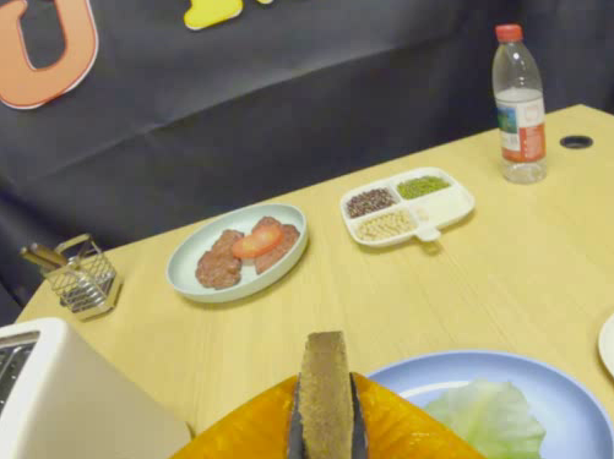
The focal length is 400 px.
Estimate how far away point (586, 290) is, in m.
0.306
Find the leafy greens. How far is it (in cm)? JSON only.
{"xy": [490, 420], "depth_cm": 19.8}
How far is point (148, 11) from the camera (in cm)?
60.4
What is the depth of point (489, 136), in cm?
73.2
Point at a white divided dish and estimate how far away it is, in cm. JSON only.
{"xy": [451, 206], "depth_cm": 49.3}
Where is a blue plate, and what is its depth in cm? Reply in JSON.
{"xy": [571, 422], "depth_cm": 18.1}
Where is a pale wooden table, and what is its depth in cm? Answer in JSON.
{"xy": [528, 282], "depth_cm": 34.3}
